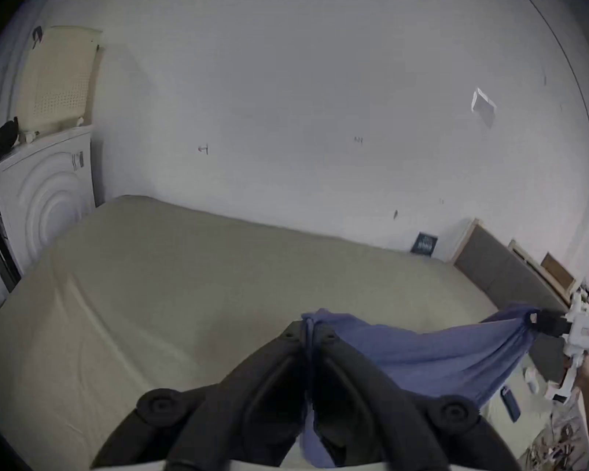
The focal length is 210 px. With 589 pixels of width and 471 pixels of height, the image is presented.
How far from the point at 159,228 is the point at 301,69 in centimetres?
82.8

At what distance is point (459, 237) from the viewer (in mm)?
1109

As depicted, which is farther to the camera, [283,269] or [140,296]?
[283,269]

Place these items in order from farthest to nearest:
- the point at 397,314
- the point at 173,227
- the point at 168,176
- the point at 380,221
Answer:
1. the point at 380,221
2. the point at 168,176
3. the point at 173,227
4. the point at 397,314

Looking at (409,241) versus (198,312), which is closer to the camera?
(198,312)

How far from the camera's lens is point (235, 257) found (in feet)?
2.24

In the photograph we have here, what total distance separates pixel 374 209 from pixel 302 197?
36.6 centimetres

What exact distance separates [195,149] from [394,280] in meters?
1.03

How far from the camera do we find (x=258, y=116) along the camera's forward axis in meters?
0.76

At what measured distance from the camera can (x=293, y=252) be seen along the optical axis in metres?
0.80

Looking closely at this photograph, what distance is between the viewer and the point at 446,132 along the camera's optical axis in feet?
2.56

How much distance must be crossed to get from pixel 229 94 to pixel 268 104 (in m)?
0.17

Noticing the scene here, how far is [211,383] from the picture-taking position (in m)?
0.32

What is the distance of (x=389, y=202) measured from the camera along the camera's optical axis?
97.5 cm

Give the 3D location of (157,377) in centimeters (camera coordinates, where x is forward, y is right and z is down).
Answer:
(28.7, -27.3, 27.1)

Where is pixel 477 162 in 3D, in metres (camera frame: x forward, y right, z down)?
(0.852, 1.068, -0.441)

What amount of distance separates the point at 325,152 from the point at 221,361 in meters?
0.83

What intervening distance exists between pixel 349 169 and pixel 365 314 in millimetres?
623

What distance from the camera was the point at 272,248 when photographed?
2.592ft

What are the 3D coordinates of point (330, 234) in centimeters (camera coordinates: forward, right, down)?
(104.9, 18.3, -0.7)

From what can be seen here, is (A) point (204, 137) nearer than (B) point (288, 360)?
No

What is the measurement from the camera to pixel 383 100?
72.5 centimetres

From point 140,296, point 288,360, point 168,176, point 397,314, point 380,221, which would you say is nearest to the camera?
point 288,360
